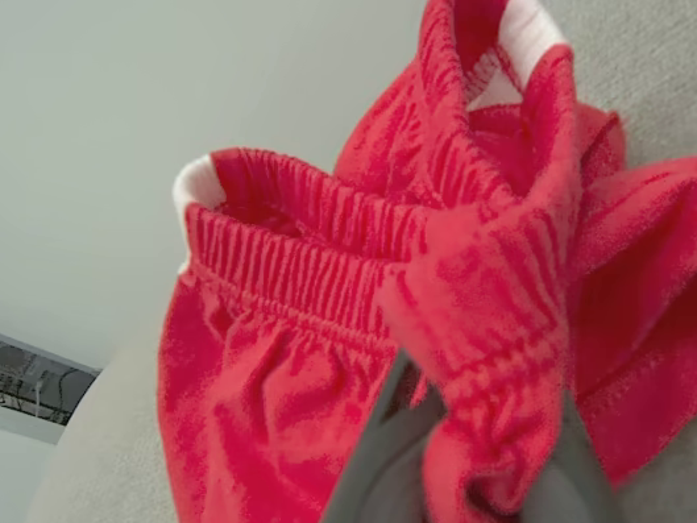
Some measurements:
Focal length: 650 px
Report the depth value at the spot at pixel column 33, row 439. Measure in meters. Looks like 1.010 m.
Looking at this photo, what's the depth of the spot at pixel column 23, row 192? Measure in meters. Around 0.901 m.
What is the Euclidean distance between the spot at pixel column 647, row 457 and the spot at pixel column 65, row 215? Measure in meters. About 0.922 m.
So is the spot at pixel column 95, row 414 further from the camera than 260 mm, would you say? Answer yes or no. yes
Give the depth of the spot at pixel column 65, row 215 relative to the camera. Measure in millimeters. Maybe 925 mm.
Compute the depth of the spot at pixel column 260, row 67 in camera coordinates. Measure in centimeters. Maybe 69.0 cm.
